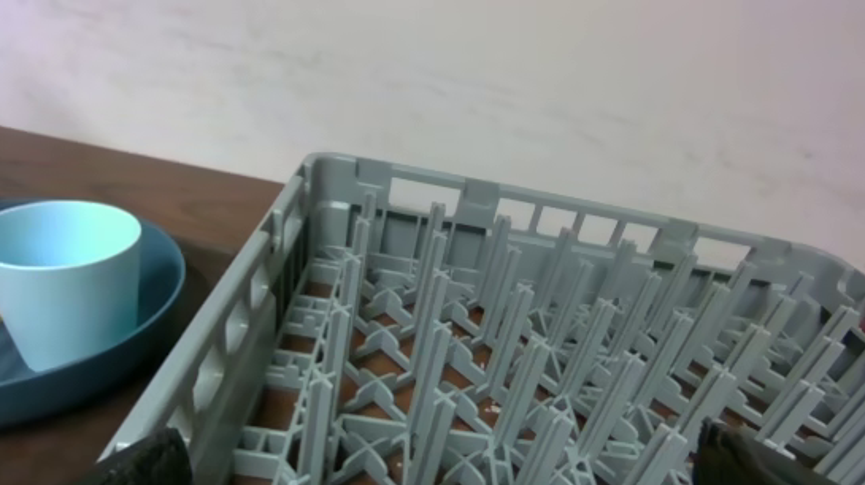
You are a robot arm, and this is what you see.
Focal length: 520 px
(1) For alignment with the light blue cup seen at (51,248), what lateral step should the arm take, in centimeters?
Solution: Left: 21.8cm.
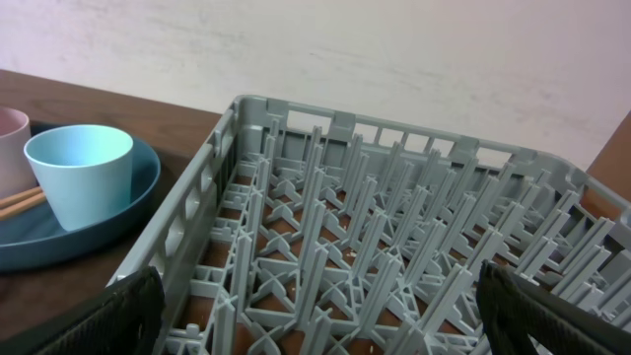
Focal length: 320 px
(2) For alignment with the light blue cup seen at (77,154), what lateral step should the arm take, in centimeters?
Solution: Left: 21.8cm.
